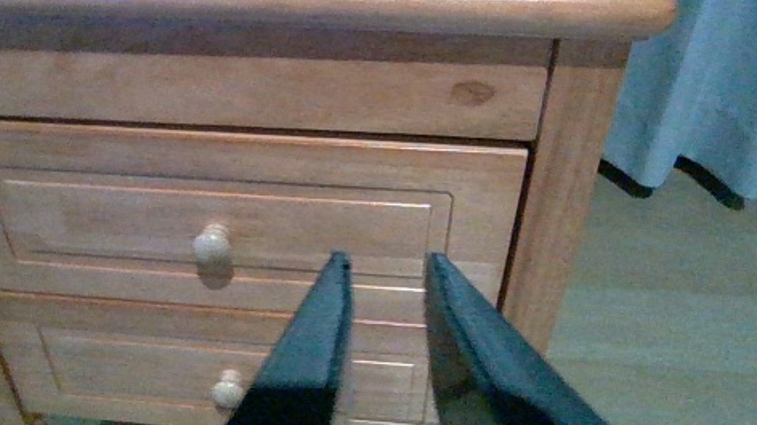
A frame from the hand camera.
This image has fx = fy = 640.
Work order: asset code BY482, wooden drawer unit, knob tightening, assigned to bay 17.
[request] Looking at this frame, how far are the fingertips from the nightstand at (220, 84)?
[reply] About 27.0 centimeters.
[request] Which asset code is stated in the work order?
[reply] The asset code stated in the work order is BY482.
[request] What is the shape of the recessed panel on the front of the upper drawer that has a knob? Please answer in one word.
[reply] Rectangular
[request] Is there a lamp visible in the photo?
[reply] No, there is not.
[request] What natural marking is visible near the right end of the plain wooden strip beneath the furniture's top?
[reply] A dark wood knot
